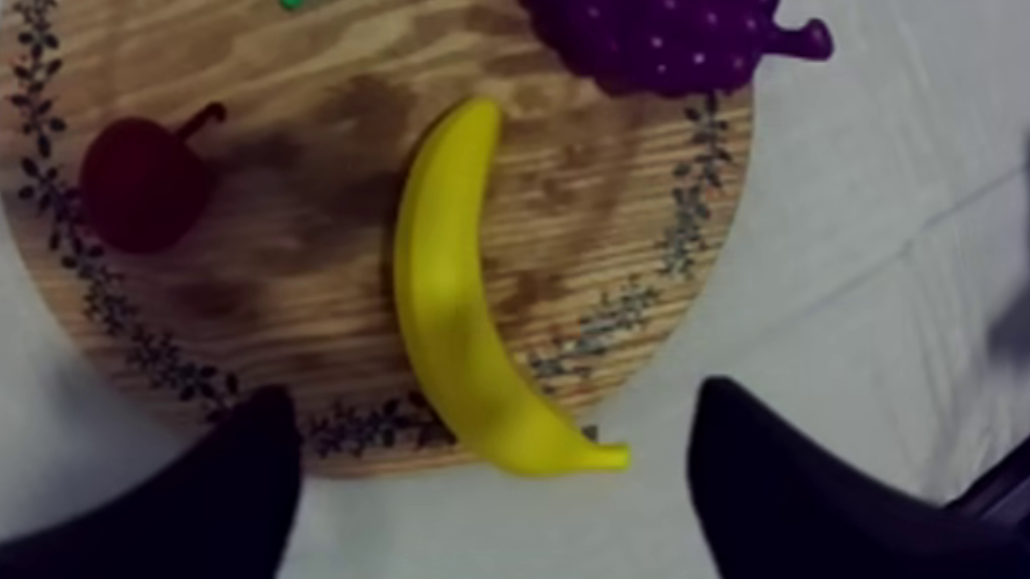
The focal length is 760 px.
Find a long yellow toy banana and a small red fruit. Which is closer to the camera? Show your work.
Long yellow toy banana: at (454, 296), depth ≈ 27.8 cm
Small red fruit: at (141, 184), depth ≈ 24.8 cm
Comparison: 24.8 < 27.8
Closer: small red fruit
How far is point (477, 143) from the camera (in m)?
0.290
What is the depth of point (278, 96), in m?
0.299
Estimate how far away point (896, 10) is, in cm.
34.6
